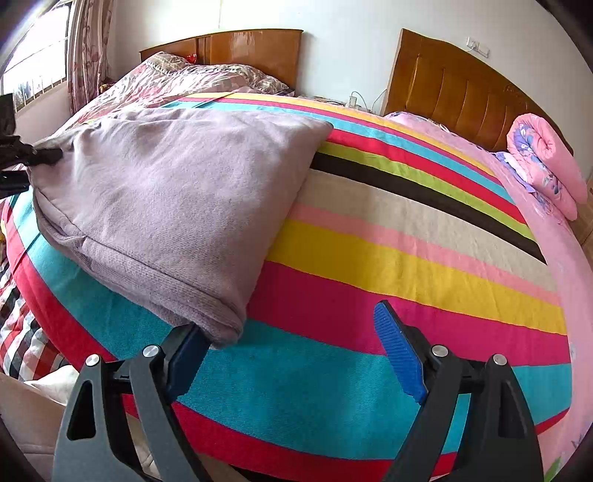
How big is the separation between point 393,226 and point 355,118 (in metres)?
0.303

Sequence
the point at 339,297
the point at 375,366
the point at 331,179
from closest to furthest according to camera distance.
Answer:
the point at 375,366, the point at 339,297, the point at 331,179

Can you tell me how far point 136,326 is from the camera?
11.1 centimetres

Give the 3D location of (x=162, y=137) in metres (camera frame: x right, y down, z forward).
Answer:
(-0.120, -0.096, 0.161)

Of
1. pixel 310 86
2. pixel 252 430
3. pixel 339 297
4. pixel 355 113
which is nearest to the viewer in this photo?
pixel 252 430

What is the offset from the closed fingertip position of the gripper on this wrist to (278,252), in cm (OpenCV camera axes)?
(-1.4, -3.2, 3.0)

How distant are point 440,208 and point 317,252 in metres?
0.171

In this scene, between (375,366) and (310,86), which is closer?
(375,366)

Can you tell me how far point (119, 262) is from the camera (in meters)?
0.088

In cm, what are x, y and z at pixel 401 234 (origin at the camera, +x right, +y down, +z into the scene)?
(9.1, -1.0, 18.4)

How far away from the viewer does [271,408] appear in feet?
0.311

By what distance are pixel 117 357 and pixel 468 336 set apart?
0.242 m

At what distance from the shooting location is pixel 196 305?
8.7cm

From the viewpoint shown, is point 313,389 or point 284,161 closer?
point 313,389

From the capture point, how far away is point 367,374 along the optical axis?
0.363 feet

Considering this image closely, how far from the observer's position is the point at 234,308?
0.316 ft

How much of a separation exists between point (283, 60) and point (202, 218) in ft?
5.285

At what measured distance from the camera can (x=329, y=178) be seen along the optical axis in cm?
22.7

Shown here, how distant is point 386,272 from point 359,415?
10.0 centimetres

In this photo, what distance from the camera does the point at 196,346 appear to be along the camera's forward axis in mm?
82

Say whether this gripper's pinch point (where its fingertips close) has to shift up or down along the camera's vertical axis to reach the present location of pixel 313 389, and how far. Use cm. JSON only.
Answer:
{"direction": "down", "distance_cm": 3.9}

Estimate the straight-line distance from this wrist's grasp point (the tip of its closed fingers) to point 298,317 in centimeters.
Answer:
0.6

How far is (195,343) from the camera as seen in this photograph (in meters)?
0.082

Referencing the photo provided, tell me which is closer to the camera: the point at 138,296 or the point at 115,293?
the point at 138,296

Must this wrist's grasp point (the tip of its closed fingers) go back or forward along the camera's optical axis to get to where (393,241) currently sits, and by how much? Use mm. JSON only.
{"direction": "forward", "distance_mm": 48}

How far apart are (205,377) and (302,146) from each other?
19.3 centimetres

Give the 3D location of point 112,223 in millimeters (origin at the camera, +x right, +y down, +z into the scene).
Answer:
(-105, -13, 98)
